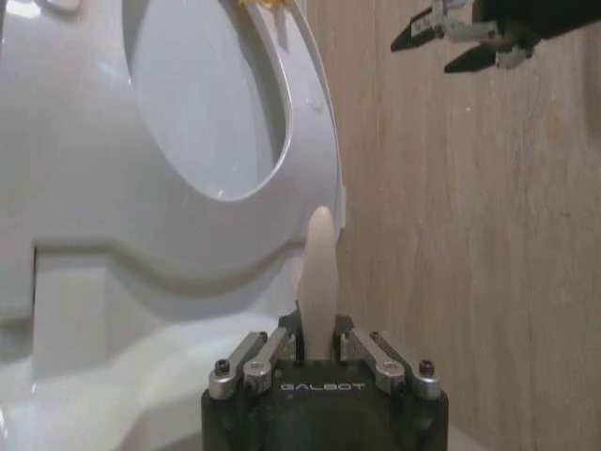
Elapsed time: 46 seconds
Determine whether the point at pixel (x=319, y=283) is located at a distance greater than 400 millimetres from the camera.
no
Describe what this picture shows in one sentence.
A black robot gripper marked GALBOT holds a pale, tapered object beside a white toilet with its seat down, on a wood-look floor, with part of another gripper at the top right.
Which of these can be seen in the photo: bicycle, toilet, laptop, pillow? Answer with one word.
Toilet
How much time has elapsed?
46 seconds
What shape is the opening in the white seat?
A rounded oval
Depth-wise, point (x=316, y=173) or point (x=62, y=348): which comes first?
point (x=62, y=348)
